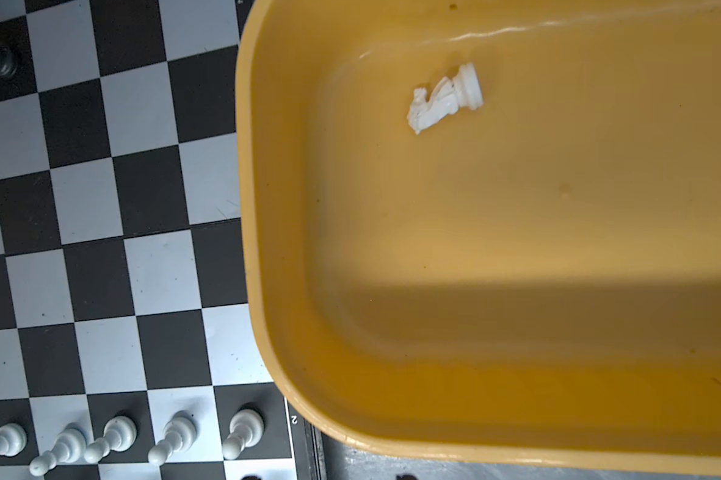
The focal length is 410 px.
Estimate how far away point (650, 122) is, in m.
0.168
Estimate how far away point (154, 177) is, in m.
0.195
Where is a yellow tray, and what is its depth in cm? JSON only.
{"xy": [579, 458], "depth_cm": 12.4}
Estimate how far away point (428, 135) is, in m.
0.185
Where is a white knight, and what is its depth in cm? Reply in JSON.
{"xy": [445, 97], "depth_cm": 17.3}
